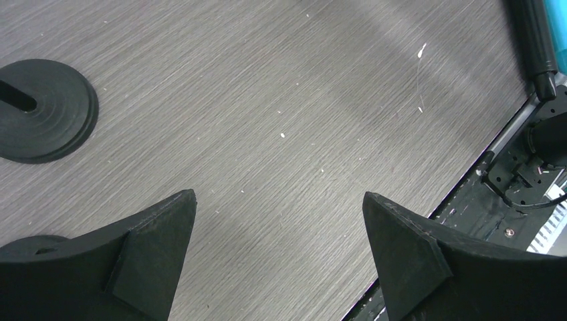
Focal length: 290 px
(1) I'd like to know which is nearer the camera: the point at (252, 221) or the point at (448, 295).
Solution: the point at (448, 295)
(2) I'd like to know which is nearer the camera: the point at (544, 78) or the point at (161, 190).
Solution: the point at (161, 190)
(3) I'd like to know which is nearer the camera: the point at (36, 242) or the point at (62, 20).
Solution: the point at (36, 242)
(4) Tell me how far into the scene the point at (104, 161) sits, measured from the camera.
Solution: 307mm
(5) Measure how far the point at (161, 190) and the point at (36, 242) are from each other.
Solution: 118mm
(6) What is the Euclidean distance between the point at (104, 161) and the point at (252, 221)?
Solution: 171mm
